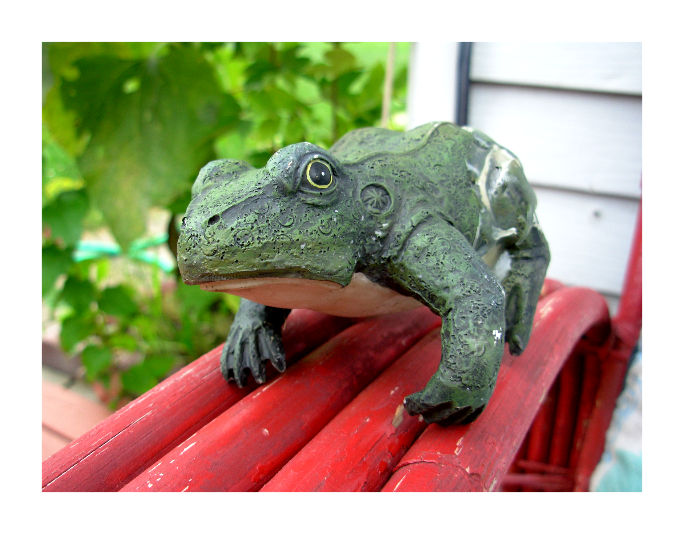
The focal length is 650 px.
### Judging by the image, how wide do you think the ceramic frog statue is?
4.8 in.

### Range to the ceramic frog statue?
11.2 in.

